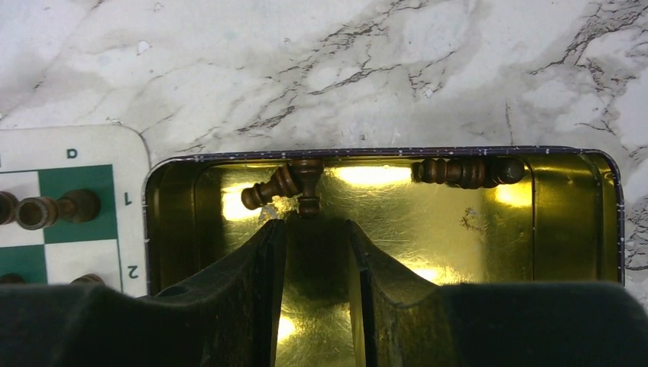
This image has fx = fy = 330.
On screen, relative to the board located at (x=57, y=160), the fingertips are lower.
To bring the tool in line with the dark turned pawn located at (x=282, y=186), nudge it left.
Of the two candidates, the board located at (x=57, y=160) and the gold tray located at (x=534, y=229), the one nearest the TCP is the gold tray.
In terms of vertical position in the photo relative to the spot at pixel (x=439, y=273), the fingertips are further up.
